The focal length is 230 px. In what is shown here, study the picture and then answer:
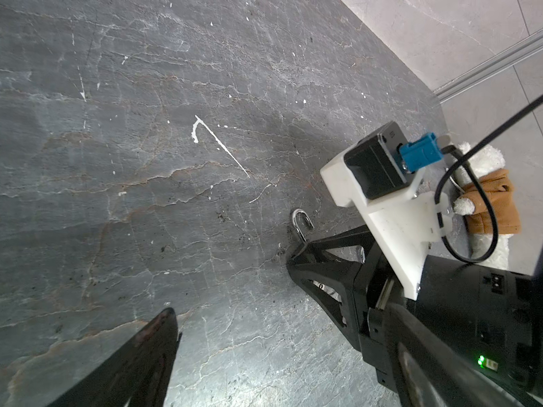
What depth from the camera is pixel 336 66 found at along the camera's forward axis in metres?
0.367

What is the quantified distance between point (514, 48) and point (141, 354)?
3.217 feet

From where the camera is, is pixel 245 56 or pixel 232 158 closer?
pixel 232 158

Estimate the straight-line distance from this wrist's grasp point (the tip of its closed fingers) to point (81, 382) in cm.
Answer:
6.2

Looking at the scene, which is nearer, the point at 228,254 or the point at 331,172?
the point at 331,172

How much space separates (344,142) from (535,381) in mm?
276

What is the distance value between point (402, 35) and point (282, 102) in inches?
20.28

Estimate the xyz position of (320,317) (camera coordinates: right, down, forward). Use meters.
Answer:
(0.049, 0.106, 0.230)

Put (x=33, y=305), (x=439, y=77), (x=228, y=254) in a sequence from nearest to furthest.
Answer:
(x=33, y=305), (x=228, y=254), (x=439, y=77)

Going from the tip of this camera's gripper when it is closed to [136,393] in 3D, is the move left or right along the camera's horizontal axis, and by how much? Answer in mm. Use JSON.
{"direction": "left", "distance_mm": 49}

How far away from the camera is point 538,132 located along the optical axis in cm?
55.0

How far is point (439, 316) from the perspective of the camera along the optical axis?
13.3cm

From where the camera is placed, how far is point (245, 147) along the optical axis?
8.94 inches

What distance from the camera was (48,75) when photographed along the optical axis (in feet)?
0.500

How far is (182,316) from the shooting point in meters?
0.165

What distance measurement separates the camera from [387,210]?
12.9cm

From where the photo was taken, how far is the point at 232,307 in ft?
0.606

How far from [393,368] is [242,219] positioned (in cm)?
14.5

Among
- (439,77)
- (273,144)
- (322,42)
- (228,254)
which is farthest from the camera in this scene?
(439,77)

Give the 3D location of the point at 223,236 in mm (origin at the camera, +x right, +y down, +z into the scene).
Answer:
(-40, 25, 193)

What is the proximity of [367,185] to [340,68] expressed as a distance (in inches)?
12.89

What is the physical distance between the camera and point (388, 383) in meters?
0.149

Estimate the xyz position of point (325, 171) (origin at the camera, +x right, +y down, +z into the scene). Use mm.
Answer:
(34, -20, 142)

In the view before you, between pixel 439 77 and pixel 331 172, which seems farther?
pixel 439 77

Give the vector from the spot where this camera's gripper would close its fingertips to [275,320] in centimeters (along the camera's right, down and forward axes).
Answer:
(0.0, 4.8, 10.6)

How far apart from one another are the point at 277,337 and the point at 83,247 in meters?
0.154

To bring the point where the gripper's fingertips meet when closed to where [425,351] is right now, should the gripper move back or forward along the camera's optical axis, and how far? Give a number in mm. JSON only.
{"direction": "back", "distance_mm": 27}
